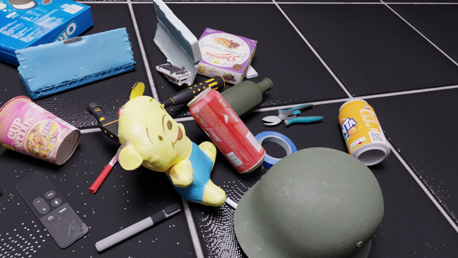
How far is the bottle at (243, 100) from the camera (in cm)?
72.5
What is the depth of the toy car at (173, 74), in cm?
76.8
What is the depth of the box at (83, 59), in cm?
70.9
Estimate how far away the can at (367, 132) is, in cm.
72.1
